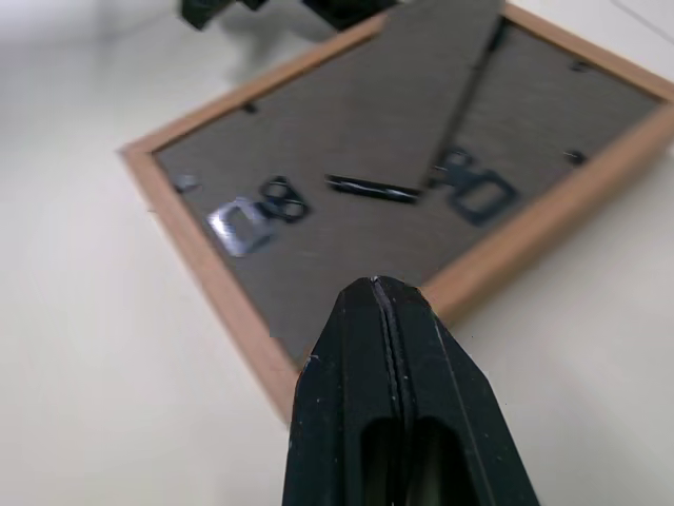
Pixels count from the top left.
Say which is more distant from the camera: point (206, 115) or point (224, 220). It would be point (206, 115).
Point (357, 285) or point (333, 219), which one's closer? It's point (357, 285).
What's the depth of point (488, 248) in this frame in inches? A rough figure will do. I'd say 5 inches.
Tell me the distance between point (357, 285) and point (224, 220). In inches, please. A rough figure will do. approx 3 inches
Distance, point (358, 353) to point (599, 160) in inches? A rough figure will do. They're about 5 inches apart.
Does point (599, 160) fall at a range of less than 10 inches from the camera? yes
does the camera sit more than 6 inches from point (358, 353) no
If you stretched a string from point (488, 248) straight to point (206, 115), how long would it be in inches? A rough figure will do. Roughly 5 inches in a straight line.
